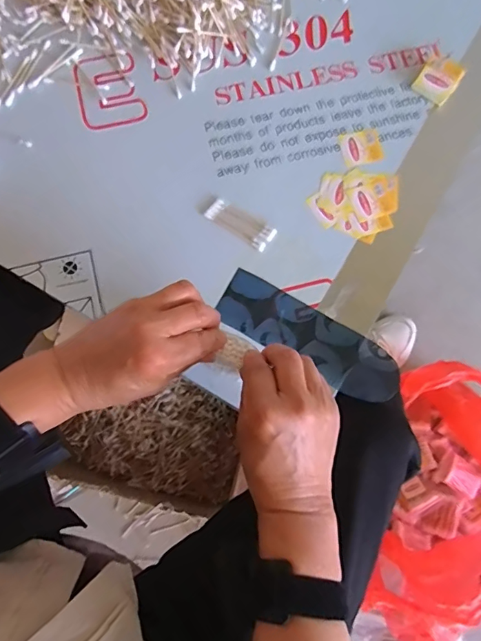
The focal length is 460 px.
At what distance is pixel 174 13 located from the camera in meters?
0.516

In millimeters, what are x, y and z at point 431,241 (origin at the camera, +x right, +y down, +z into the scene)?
(398, -165, 966)

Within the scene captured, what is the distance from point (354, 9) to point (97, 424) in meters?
0.740

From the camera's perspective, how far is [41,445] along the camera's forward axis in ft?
1.164

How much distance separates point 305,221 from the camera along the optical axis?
1.613ft

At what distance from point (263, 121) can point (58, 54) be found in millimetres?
242

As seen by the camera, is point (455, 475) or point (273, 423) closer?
point (273, 423)

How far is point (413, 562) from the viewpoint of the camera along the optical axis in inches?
26.70

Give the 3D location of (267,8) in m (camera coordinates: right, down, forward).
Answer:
(0.031, -0.363, 0.539)

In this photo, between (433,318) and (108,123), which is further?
(433,318)

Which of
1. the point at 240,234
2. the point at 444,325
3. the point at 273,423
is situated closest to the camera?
the point at 273,423

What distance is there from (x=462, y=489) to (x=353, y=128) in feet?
2.075

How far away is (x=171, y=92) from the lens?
518 mm

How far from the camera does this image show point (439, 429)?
32.13 inches

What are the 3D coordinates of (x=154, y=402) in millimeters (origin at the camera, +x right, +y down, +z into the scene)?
(-154, 146, 829)

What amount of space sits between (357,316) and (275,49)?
324 millimetres

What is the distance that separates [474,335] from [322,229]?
614 millimetres

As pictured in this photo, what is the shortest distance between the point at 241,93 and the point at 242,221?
0.511 feet

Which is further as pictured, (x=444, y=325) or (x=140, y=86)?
(x=444, y=325)

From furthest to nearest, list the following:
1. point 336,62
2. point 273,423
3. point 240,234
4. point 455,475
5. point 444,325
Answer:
point 444,325 > point 455,475 > point 336,62 > point 240,234 > point 273,423

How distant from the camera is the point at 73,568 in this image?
0.353 m

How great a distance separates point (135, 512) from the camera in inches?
32.92

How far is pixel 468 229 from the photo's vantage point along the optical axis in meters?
0.972
